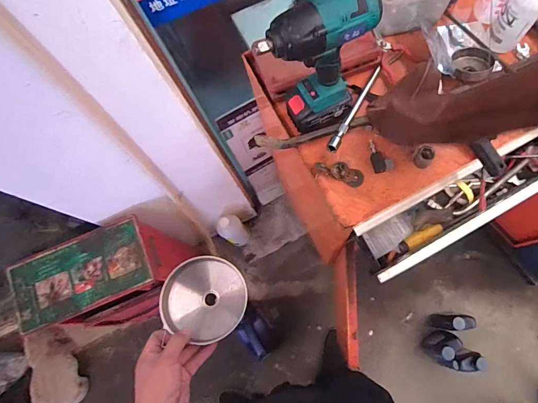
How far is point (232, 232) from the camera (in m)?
1.438
